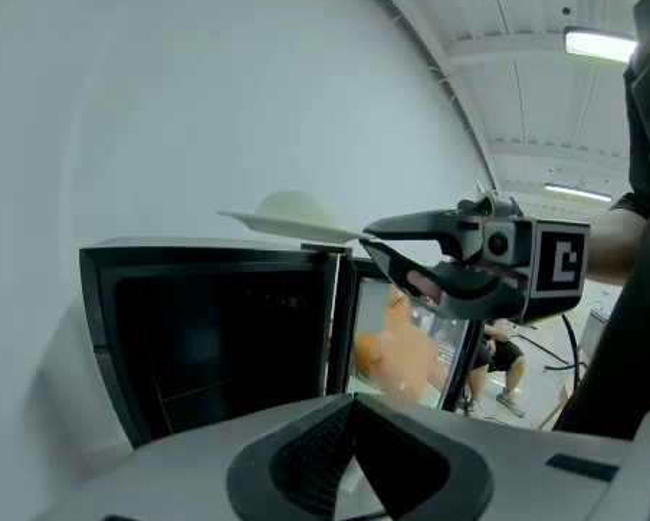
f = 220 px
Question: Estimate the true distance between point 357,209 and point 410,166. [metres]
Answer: It comes to 0.671 m.

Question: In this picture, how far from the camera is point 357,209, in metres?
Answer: The camera is 1.231 m from point 357,209.

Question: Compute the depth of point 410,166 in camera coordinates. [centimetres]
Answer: Maybe 150.8 cm.

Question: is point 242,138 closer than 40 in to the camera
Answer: yes

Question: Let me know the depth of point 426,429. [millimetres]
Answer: I'd say 56 mm.

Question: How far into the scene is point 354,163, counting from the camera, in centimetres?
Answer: Somewhere near 115.8 cm.

